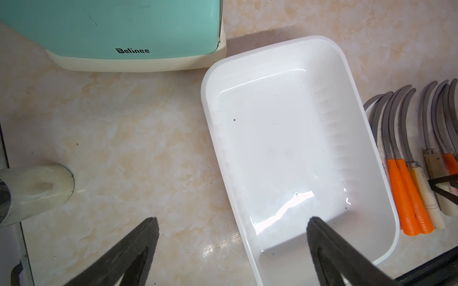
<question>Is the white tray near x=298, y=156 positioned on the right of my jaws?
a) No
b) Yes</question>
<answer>b)</answer>
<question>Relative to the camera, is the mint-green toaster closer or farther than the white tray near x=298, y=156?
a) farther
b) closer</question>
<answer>b)</answer>
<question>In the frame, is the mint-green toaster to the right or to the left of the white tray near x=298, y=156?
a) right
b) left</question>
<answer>b)</answer>
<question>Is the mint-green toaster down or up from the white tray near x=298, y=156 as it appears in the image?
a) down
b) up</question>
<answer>b)</answer>
